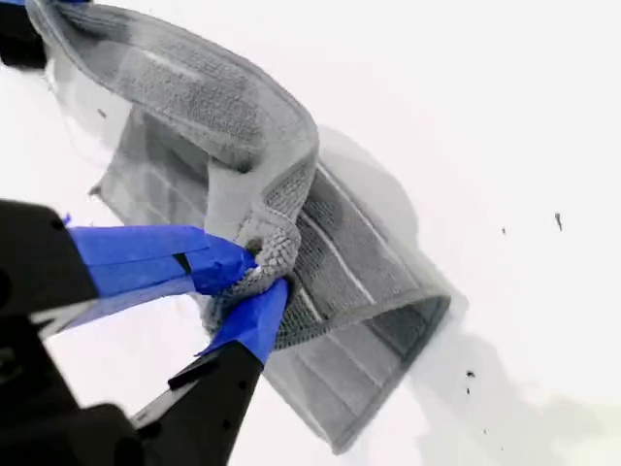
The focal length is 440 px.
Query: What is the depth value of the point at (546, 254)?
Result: 7.7 in
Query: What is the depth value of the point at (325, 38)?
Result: 10.1 in
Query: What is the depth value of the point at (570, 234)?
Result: 7.5 in
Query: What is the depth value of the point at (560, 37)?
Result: 7.5 in
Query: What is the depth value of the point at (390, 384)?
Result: 9.2 in
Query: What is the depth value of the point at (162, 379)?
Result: 14.0 in
